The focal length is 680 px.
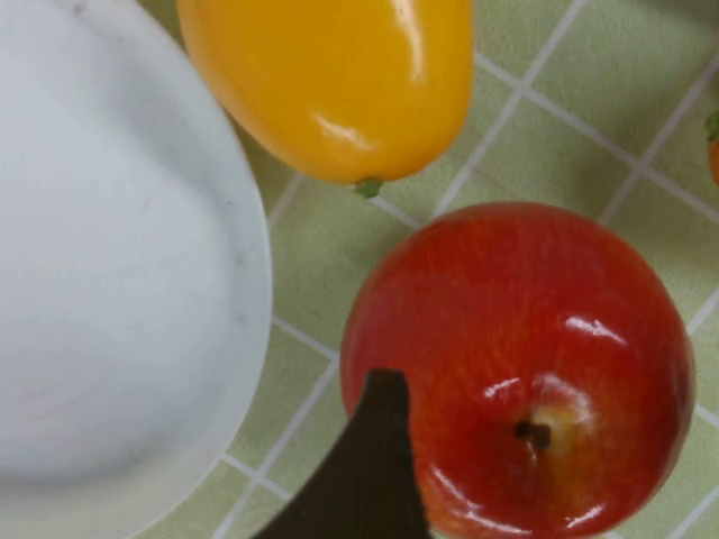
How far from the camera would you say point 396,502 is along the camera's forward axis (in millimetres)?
78

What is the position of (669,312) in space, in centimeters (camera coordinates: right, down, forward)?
(6.7, 0.7, 14.7)

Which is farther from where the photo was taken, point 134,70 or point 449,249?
point 134,70

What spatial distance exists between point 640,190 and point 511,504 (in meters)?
0.100

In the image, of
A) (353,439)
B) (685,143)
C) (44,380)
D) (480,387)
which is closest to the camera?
(353,439)

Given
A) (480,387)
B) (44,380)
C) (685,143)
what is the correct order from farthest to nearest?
(44,380)
(685,143)
(480,387)

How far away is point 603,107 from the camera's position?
0.188 metres

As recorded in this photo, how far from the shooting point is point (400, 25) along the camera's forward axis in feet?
0.449

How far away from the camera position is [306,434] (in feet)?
0.706

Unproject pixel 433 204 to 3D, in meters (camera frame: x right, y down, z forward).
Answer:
(0.023, -0.021, 0.197)

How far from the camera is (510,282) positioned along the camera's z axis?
13.8 cm

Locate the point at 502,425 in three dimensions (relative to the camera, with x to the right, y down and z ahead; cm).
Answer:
(3.0, 3.0, 13.7)

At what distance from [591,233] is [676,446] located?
0.050 m

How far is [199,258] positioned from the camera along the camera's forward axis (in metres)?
0.203

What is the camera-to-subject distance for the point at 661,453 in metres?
0.141

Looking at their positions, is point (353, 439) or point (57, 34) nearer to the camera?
point (353, 439)

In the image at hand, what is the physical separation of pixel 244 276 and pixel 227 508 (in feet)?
0.264

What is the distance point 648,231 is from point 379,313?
0.091m

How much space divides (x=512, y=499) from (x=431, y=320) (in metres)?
0.040

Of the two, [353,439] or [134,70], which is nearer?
[353,439]

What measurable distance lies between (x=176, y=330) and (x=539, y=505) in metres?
0.119

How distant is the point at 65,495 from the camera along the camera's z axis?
21.8 cm

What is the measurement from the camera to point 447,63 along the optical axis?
145mm
